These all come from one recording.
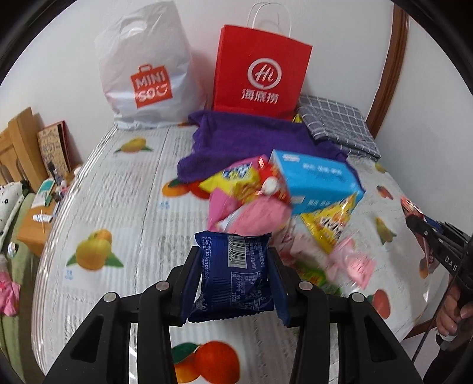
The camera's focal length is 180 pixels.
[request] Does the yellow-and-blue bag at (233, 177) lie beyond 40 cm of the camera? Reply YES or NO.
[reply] NO
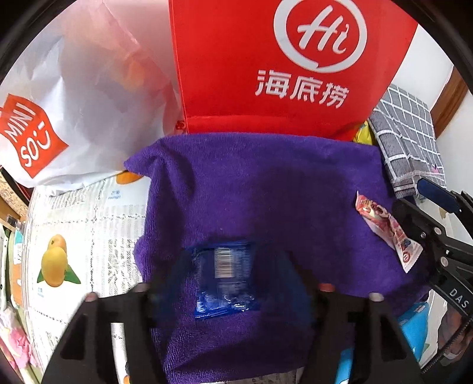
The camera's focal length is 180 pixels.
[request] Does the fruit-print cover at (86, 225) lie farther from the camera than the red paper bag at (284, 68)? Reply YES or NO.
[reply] YES
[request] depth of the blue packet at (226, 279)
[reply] about 13 cm
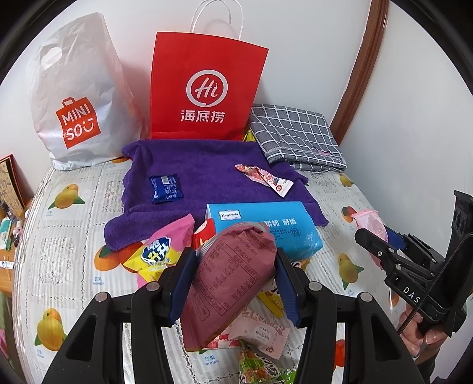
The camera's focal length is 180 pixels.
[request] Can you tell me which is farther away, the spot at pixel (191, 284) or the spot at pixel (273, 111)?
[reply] the spot at pixel (273, 111)
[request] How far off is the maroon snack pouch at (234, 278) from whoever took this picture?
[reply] about 9 cm
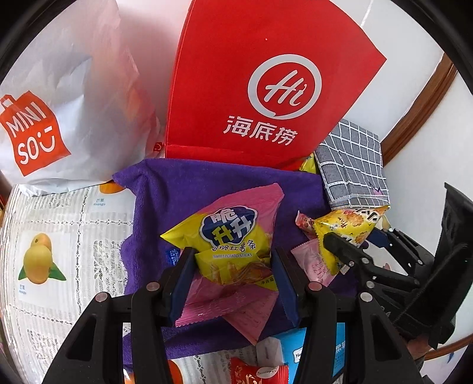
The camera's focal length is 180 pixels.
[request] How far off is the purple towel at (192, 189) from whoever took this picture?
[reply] about 23 cm
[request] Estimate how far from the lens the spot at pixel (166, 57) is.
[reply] about 19 cm
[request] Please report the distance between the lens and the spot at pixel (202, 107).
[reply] about 16 cm
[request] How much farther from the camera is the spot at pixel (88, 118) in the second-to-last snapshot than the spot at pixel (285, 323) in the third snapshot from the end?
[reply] 10 cm
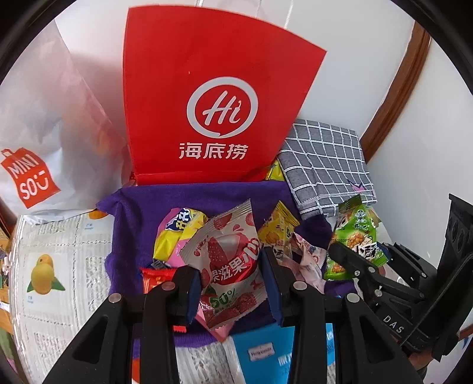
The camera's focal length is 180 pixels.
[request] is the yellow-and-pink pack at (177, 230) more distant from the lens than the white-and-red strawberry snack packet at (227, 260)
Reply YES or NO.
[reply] YES
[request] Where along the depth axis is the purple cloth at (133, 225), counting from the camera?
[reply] about 22 cm
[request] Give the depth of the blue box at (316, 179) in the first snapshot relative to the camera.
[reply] about 24 cm
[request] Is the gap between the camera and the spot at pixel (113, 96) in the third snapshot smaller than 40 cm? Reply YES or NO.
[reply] YES
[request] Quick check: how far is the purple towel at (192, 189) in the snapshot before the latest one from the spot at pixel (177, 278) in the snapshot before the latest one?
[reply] about 16 cm
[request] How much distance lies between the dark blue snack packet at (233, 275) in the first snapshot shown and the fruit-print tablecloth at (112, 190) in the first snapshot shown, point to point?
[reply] about 25 cm
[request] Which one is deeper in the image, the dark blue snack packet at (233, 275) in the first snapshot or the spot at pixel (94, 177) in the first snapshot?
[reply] the spot at pixel (94, 177) in the first snapshot
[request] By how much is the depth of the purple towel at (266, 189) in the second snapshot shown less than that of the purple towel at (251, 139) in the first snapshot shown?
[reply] 22 cm
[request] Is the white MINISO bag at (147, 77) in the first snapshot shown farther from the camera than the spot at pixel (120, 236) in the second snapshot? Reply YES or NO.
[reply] YES
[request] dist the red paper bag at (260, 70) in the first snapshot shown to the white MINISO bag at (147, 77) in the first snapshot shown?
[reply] about 26 cm
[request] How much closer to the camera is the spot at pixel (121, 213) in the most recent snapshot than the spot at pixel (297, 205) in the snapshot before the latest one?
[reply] 7 cm
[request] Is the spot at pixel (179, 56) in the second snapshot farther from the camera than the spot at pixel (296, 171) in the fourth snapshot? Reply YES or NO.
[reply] NO
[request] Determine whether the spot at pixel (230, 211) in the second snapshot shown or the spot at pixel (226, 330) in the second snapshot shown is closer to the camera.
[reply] the spot at pixel (226, 330) in the second snapshot shown
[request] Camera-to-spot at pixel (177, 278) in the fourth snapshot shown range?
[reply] about 8 cm
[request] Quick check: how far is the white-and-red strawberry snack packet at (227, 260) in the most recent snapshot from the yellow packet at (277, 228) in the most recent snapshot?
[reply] about 12 cm
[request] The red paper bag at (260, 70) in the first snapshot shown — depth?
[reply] about 35 cm
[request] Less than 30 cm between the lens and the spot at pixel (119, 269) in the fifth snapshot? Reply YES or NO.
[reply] YES
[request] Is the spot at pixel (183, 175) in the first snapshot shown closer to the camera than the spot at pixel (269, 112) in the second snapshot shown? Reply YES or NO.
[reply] NO
